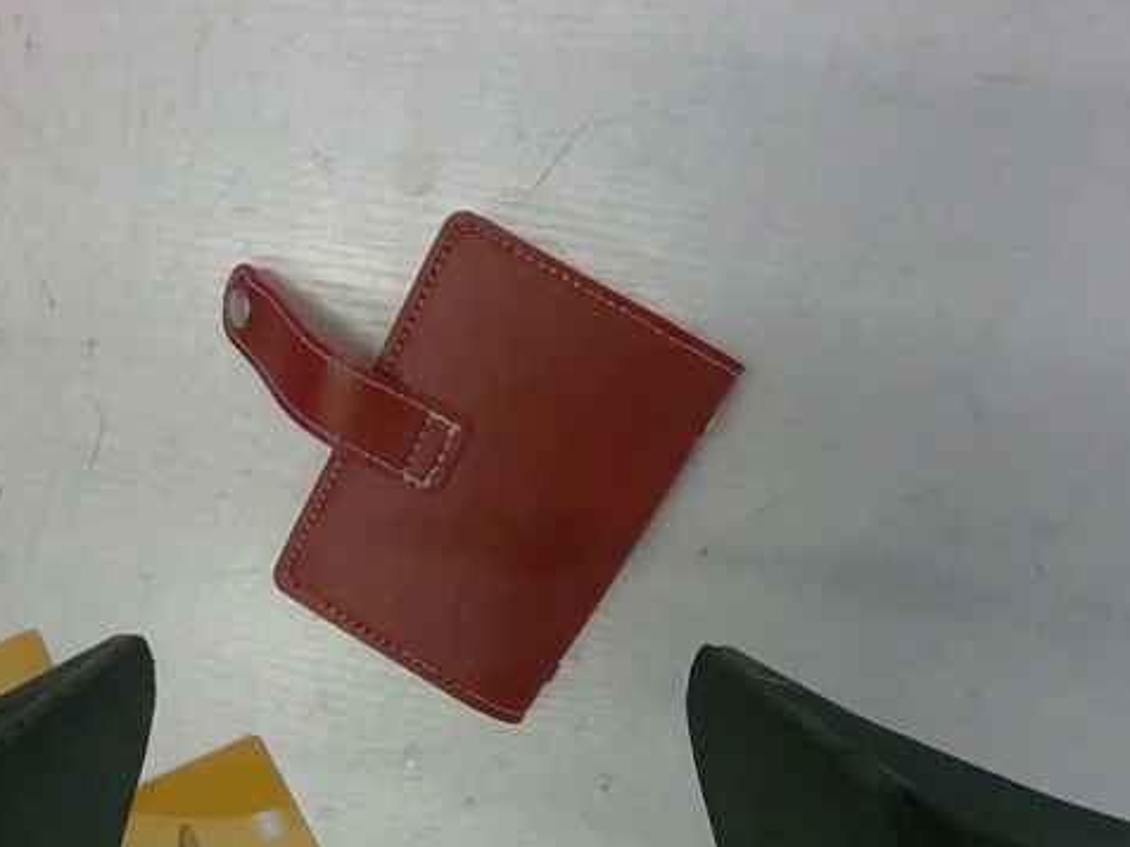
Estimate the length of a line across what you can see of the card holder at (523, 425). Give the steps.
Physical span ≈ 12.2 cm
Edge pixels: (224, 304), (630, 550)
Span in pixels = √((630 − 224)² + (550 − 304)²) = 475 px
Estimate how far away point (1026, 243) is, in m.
0.21
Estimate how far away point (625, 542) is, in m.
0.22
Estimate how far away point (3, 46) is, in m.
0.25
